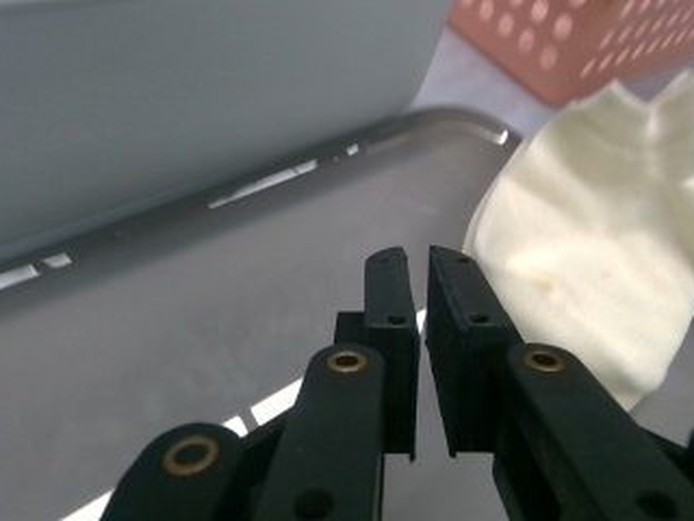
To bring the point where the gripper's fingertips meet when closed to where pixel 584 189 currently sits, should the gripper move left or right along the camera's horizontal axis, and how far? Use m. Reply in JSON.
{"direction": "right", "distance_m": 0.073}

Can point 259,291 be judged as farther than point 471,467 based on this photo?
Yes

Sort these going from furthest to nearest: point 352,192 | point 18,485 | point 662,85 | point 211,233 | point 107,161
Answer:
point 662,85 > point 352,192 > point 211,233 > point 107,161 > point 18,485

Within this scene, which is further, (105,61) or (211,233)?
(211,233)

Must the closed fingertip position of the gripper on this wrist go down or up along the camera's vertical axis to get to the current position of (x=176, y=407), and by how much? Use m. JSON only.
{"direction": "down", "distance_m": 0.033}

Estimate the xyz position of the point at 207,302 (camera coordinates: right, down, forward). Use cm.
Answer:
(-4.4, 1.3, 15.0)

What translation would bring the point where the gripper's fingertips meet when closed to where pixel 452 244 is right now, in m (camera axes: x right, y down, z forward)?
(0.025, -0.014, 0.064)

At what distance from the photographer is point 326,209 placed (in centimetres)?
17.8

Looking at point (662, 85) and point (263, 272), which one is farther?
point (662, 85)

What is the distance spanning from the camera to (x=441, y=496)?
12.6 centimetres

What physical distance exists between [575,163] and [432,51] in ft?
0.24

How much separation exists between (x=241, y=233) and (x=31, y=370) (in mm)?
72

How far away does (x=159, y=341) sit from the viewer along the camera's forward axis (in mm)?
140

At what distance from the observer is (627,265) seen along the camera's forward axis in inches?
6.43

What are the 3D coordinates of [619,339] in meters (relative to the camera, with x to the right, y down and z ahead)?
(0.087, 0.025, 0.146)

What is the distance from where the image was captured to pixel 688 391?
154 millimetres

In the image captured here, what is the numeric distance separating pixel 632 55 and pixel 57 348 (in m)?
0.29

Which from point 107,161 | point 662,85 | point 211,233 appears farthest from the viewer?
point 662,85

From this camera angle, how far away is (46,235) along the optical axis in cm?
15.1

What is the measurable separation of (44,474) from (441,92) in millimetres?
216

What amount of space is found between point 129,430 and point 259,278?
5.7cm

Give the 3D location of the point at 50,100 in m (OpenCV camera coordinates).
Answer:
(-0.073, -0.039, 0.118)

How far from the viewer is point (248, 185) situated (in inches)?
7.03

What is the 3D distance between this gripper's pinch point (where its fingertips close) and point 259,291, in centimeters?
6.0

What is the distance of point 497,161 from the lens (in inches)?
8.13

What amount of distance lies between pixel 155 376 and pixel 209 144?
0.08 metres

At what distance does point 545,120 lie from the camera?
232 millimetres
